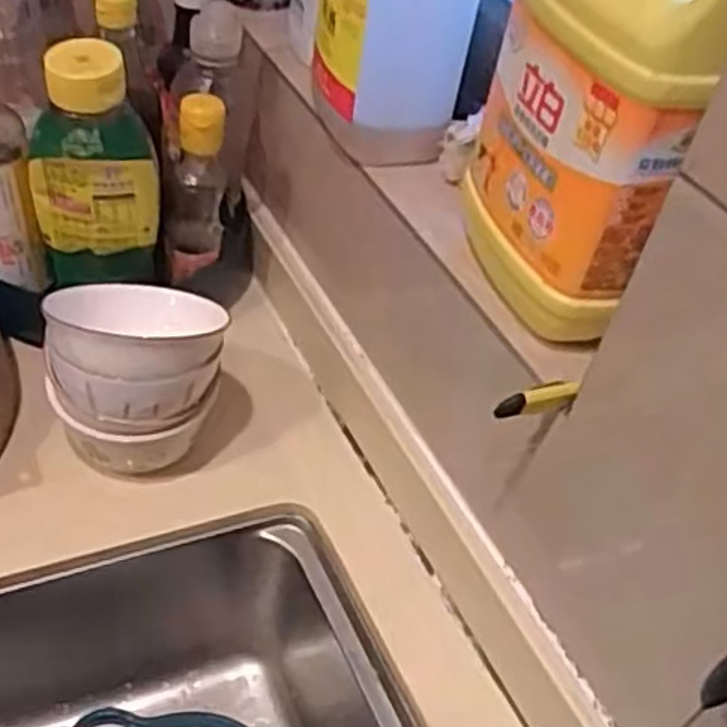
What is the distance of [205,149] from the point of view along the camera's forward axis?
26.11 inches

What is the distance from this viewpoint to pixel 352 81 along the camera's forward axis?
2.033 feet

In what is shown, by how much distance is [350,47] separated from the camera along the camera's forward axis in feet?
1.98

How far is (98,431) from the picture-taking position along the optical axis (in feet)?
1.97

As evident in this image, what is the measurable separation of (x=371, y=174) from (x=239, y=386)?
0.20 meters

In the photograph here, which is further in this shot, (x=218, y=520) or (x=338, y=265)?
(x=338, y=265)

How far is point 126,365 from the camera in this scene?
0.56m

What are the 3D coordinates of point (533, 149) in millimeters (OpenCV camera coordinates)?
(85, -110, 487)

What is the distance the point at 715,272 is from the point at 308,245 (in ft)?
1.53

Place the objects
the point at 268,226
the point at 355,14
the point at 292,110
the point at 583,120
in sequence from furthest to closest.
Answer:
1. the point at 268,226
2. the point at 292,110
3. the point at 355,14
4. the point at 583,120

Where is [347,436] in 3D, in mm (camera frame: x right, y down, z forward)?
(-16, 62, 723)

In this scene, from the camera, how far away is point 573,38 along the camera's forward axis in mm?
449

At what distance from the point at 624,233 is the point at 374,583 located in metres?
0.30

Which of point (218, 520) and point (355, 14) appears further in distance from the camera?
point (218, 520)

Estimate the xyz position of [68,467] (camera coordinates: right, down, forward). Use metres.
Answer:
(-0.232, 0.082, 0.650)

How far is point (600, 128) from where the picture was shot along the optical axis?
43.9 centimetres

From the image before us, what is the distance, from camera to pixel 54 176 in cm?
62.0

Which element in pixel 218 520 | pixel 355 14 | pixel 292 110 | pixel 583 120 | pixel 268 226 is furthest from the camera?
pixel 268 226

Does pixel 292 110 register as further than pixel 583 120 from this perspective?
Yes

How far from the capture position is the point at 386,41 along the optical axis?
0.62m

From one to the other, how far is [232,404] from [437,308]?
0.20 meters

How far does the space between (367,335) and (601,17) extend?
0.41 meters

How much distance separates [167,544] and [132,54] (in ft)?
1.39
